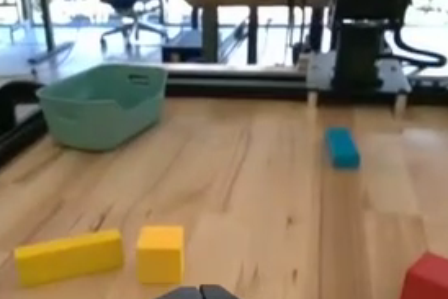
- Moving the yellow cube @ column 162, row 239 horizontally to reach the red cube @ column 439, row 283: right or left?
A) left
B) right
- B)
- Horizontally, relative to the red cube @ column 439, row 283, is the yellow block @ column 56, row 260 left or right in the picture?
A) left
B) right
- A)
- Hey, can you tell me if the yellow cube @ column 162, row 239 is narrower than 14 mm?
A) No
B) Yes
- A)
